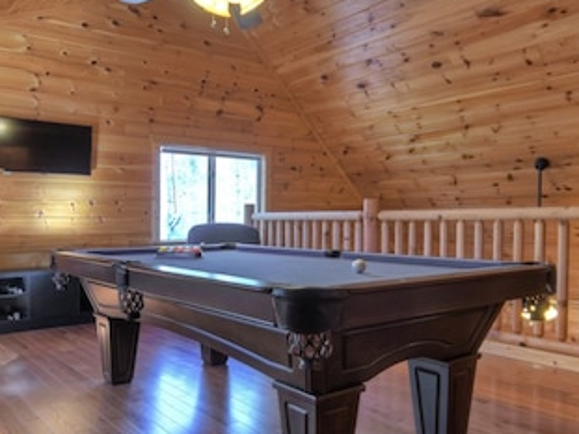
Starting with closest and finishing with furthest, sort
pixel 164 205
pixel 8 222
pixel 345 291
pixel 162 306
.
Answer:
pixel 345 291 → pixel 162 306 → pixel 8 222 → pixel 164 205

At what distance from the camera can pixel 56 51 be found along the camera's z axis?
5.37 m

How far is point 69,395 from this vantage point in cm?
312

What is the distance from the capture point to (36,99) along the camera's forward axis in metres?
5.28

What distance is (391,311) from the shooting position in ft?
6.11

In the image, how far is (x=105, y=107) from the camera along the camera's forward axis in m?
5.67

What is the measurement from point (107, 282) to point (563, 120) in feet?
13.6

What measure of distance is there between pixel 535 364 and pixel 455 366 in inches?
74.0

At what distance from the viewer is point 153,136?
5.99 metres

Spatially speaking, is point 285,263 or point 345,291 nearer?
point 345,291

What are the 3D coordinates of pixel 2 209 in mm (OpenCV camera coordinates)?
(-2638, -61, 5104)

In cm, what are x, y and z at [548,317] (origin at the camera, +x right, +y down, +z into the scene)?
(172, 68, 386)

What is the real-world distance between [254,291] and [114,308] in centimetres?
157

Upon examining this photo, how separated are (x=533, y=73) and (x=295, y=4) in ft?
7.39

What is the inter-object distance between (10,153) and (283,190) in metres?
3.17

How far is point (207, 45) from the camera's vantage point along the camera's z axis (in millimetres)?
6340

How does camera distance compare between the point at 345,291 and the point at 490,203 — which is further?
the point at 490,203

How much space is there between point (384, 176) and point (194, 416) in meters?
4.78

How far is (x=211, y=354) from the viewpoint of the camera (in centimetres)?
379

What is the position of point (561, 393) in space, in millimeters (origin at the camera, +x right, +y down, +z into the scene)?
(1533, 1010, 3254)

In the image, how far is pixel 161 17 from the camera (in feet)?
19.7

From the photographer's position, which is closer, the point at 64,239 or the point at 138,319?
the point at 138,319

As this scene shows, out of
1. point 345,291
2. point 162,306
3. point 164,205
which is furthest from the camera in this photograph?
point 164,205
